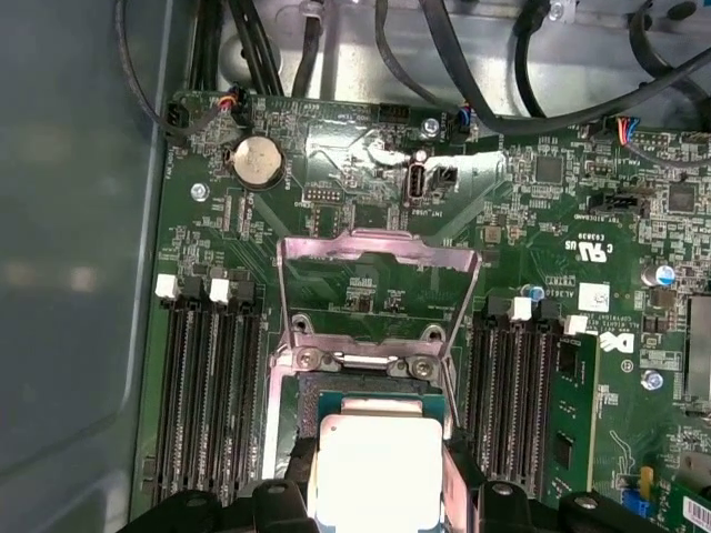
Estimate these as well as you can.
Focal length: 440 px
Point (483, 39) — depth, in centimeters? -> 20 cm
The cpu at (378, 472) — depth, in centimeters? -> 15 cm
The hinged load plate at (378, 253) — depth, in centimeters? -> 19 cm
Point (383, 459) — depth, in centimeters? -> 15 cm
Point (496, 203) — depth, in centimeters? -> 19 cm
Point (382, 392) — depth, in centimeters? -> 16 cm
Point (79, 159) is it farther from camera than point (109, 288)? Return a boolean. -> False
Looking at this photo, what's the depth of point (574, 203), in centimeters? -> 19 cm
